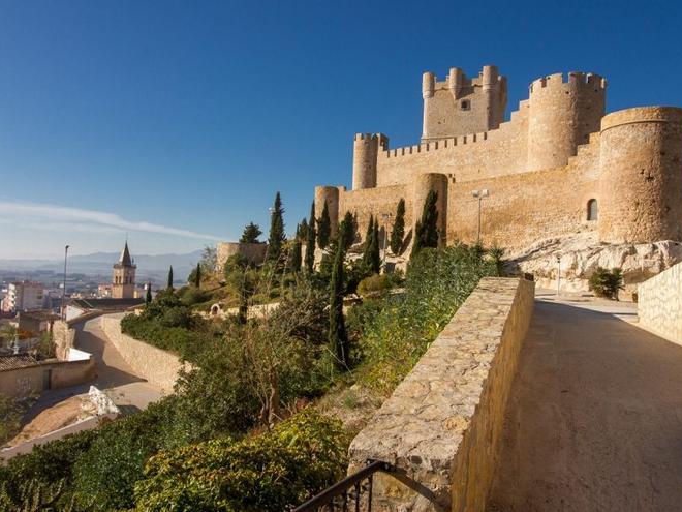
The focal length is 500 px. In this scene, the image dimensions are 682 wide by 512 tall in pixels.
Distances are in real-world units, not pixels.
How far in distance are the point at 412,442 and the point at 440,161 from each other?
34736 millimetres

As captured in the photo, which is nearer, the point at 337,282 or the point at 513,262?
the point at 337,282

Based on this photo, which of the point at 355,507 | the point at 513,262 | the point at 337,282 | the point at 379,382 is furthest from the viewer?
the point at 513,262

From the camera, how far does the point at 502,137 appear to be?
31.9 metres

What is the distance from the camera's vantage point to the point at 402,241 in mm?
32089

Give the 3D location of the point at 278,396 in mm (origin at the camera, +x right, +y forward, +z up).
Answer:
(-1228, 9851, -2774)

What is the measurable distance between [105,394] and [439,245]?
17.9 meters

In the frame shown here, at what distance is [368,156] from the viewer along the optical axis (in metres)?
40.0

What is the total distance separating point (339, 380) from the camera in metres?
11.2

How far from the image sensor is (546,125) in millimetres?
27396

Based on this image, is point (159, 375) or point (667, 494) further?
point (159, 375)

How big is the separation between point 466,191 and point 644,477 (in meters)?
27.2

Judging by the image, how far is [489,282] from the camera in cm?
692

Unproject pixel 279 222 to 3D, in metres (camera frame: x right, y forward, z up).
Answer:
(-4.87, 39.74, 2.64)

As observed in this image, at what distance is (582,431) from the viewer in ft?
13.1

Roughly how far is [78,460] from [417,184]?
943 inches

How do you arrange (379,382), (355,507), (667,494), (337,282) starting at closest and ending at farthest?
(355,507), (667,494), (379,382), (337,282)

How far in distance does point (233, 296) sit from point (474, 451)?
1200 inches

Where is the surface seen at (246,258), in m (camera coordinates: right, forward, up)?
(-7.62, 40.45, -0.16)

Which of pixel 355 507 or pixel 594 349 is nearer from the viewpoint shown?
pixel 355 507

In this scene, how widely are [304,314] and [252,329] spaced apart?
2343 mm

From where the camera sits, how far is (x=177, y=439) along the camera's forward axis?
9.53 meters

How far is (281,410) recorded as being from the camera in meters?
10.0
